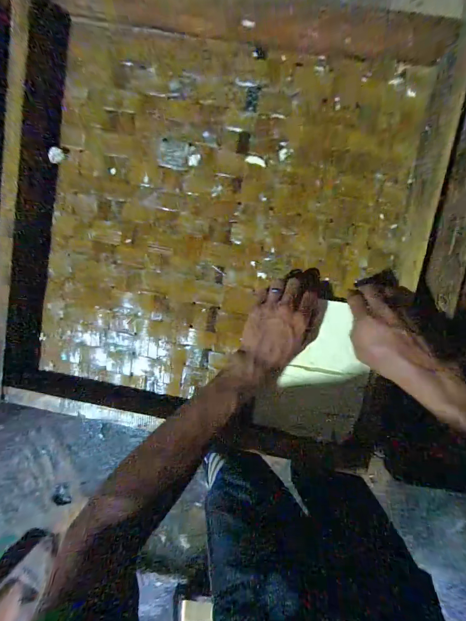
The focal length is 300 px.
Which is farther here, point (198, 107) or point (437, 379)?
point (198, 107)

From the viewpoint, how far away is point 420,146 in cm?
44.5

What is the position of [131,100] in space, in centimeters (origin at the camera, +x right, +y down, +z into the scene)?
(-15.2, -31.2, 50.4)

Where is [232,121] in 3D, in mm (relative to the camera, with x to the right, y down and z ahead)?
(0, -275, 483)

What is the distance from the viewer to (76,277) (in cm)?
50.6

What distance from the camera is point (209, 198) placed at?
19.24 inches

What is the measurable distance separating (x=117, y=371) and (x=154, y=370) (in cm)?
6.1

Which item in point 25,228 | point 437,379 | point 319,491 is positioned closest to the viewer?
point 437,379

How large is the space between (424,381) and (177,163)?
18.05 inches

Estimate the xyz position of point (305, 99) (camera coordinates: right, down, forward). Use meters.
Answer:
(0.110, -0.308, 0.482)

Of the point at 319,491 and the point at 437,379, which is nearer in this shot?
the point at 437,379

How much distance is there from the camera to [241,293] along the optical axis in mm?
476

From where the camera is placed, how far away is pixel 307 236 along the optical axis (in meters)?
0.469

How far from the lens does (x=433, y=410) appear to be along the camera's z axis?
12.05 inches

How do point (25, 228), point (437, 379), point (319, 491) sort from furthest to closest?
point (25, 228)
point (319, 491)
point (437, 379)

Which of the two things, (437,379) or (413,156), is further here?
(413,156)

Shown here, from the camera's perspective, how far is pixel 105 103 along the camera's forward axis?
510 mm

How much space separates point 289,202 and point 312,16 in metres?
0.258

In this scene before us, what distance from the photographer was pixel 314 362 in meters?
0.528

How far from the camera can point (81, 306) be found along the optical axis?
1.654 feet

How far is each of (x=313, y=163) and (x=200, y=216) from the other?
0.188 m

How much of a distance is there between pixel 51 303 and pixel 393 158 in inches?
22.51

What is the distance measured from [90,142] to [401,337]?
0.538 metres
